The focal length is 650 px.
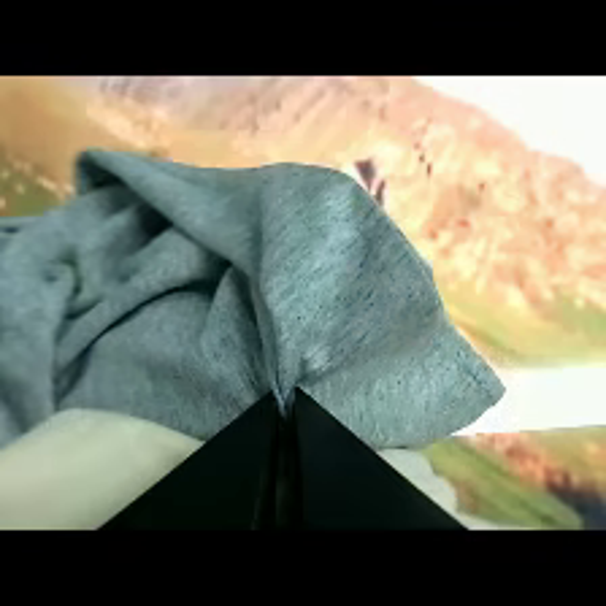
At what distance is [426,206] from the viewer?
0.331 meters

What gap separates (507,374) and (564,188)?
0.103 m

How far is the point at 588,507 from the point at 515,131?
0.190 metres

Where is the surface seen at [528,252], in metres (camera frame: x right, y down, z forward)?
(0.122, -0.030, 0.322)

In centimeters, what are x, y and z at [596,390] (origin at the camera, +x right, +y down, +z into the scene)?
(14.6, 3.6, 30.2)

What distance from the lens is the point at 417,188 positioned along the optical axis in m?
0.335

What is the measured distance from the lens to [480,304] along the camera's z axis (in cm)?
31.5

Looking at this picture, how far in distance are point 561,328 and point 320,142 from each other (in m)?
0.154

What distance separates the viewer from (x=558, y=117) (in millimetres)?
341

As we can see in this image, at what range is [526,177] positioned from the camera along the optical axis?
13.11 inches

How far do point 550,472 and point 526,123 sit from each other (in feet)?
0.587

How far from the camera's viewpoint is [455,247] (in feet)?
1.064

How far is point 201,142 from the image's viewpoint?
1.147 ft

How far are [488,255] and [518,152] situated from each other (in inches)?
2.37

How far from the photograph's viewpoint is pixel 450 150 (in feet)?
1.115

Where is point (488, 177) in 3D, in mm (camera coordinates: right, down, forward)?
(106, -70, 334)

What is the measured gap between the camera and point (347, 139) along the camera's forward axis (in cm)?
34.5
